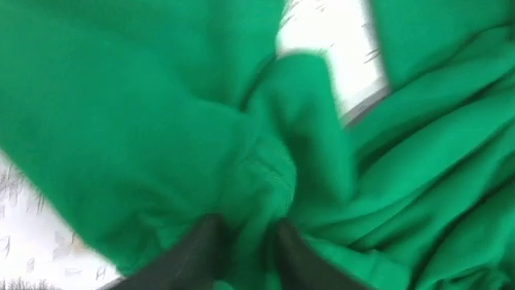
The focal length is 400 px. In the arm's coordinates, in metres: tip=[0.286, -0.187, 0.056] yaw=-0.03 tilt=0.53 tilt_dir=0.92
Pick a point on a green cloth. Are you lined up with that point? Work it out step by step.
Green cloth: pixel (110, 53)
Going straight down, the gripper lands at: (244, 224)
Gap right in the picture ≈ -0.039 m
Gap up in the picture ≈ 0.058 m
Picture right, in the arm's axes = (cos(yaw), sin(yaw)) = (cos(-0.03), sin(-0.03)) = (1.000, -0.030)
Picture up, in the arm's axes = (-sin(yaw), cos(yaw)) = (0.030, 1.000)
Move = gap right · picture right + gap up · picture up = -0.039 · (1.000, -0.030) + 0.058 · (0.030, 1.000) = (-0.037, 0.059) m
New position = tip + move = (0.286, -0.187) + (-0.037, 0.059) = (0.249, -0.128) m
Distance to move = √((-0.037)² + 0.059²) = 0.070 m
Lined up (within 0.02 m)? 0.070 ≥ 0.02, so no
